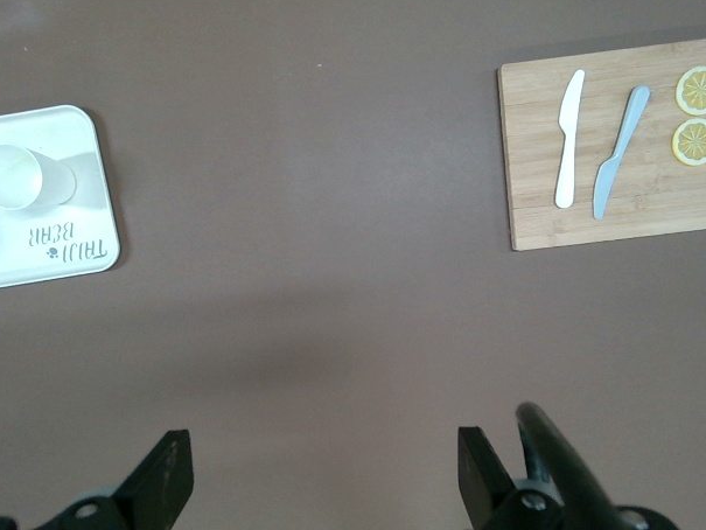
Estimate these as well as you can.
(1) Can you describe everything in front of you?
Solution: I'm looking down at a plain grey-brown surface with a white tray holding a pale cup on the left. A wooden board with two knives and lemon slices is at the upper right. Dark gripper parts show along the bottom edge.
(2) How far away does the tray located at column 77, row 239 sit from the point where this was shot?
Solution: 0.612 m
(3) What distance is the surface at column 321, row 327 from the camera at?
Solution: 0.620 m
(4) Report the point-to-point distance between the tray located at column 77, row 239 and the surface at column 691, row 62.
Solution: 0.833 m
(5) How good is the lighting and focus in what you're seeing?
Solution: The picture is fairly sharp, with soft, somewhat dim light and faint shadows on the surface.
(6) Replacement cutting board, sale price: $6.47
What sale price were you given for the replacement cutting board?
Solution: $6.47
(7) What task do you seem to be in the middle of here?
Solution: I seem to be handling or arranging kitchen items on a table, though the exact task isn't clear.
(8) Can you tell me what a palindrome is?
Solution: A palindrome is a word or phrase that reads the same forwards and backwards, such as 'level'.
